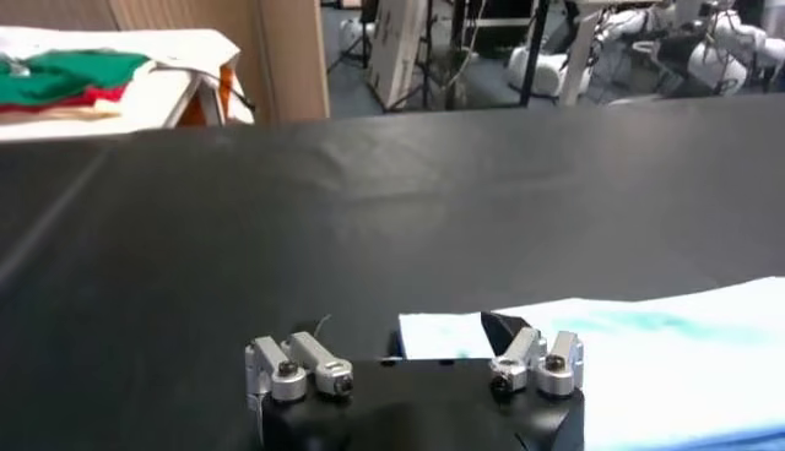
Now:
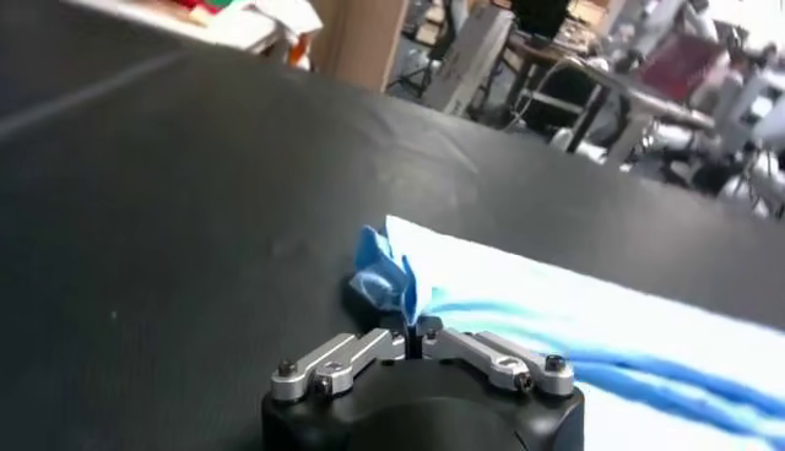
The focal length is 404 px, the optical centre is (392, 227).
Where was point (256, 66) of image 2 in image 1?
[181, 139]
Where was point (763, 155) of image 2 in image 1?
[721, 13]
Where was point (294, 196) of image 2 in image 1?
[261, 297]
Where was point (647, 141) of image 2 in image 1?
[602, 36]
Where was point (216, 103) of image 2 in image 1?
[152, 211]
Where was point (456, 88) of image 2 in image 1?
[399, 48]
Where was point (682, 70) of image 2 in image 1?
out of view
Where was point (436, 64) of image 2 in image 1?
[370, 27]
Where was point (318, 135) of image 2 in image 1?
[266, 204]
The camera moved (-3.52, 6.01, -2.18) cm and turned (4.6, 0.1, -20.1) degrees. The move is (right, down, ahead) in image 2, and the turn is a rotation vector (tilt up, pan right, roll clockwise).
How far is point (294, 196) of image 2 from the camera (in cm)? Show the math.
In image 1: (261, 297)
Lens distortion: small
Corrected for the turn = (261, 297) rotated by (-4.6, -0.1, 20.1) degrees = (237, 280)
Shift in y = 280 − 196 = 84 px
Pixels from centre = 280 − 227 = 53 px
Depth = (focal length × move down − pixels from centre × move ahead) / shift = (404 × 6.01 − 53 × (-2.18)) / 84 = (2428.04 − (-115.54)) / 84 = 2543.58 / 84 = 30.3 cm
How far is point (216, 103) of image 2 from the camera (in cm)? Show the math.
In image 1: (152, 211)
Lens distortion: small
Corrected for the turn = (152, 211) rotated by (-4.6, -0.1, 20.1) degrees = (167, 162)
Shift in y = 162 − 103 = 59 px
Pixels from centre = 162 − 227 = -65 px
Depth = (focal length × move down − pixels from centre × move ahead) / shift = (404 × 6.01 − (-65) × (-2.18)) / 59 = (2428.04 − 141.7) / 59 = 2286.34 / 59 = 38.8 cm
